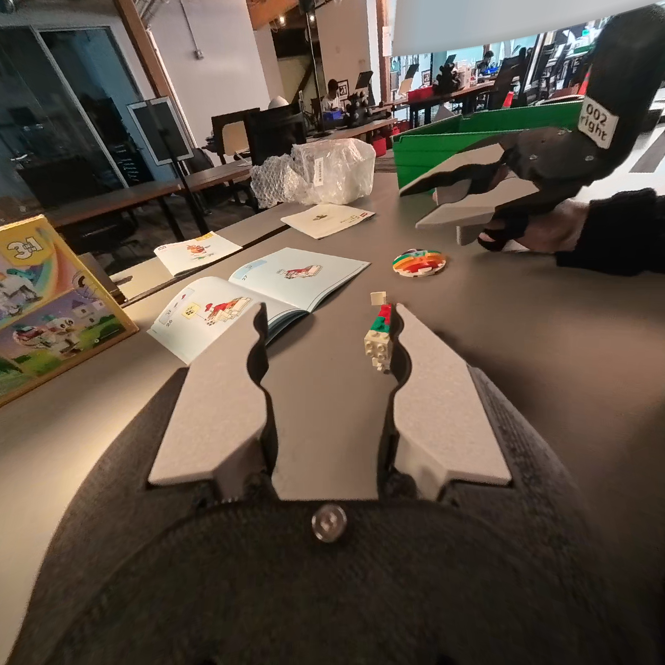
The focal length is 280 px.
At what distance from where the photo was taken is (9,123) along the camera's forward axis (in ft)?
13.069

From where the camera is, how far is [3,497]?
205mm

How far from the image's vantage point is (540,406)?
7.30 inches

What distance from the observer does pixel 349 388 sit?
0.740ft

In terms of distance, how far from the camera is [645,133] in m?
0.976

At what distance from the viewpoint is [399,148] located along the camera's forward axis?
552mm

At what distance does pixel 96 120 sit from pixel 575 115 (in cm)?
665.9

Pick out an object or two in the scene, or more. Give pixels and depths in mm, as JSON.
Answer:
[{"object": "part-built white model", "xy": [378, 342], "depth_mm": 181}, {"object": "grey table", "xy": [539, 360], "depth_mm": 213}]

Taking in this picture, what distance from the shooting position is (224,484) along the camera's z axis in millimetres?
63

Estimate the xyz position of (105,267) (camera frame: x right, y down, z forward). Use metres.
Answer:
(-2.200, -0.632, 2.700)

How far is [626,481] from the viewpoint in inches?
5.74

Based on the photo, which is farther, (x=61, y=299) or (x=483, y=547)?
(x=61, y=299)

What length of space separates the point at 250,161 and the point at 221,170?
27.2 cm

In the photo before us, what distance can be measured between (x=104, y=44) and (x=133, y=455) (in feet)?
23.165

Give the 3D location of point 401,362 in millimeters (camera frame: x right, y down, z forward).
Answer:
(26, 11, 106)

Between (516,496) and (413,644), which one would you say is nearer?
(413,644)

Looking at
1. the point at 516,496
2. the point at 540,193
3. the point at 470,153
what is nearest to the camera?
the point at 516,496

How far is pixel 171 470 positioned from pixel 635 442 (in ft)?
0.761
